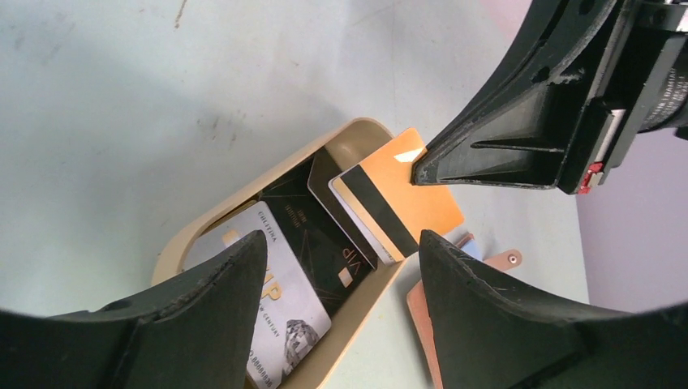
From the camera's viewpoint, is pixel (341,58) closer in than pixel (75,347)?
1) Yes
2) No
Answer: 2
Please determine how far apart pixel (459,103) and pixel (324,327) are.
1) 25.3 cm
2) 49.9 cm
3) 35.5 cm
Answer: 3
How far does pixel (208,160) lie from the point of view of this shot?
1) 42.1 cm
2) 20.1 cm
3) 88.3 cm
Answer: 2
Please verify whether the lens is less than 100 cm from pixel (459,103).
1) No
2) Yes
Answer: 2
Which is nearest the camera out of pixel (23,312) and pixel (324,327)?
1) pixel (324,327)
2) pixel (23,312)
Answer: 2
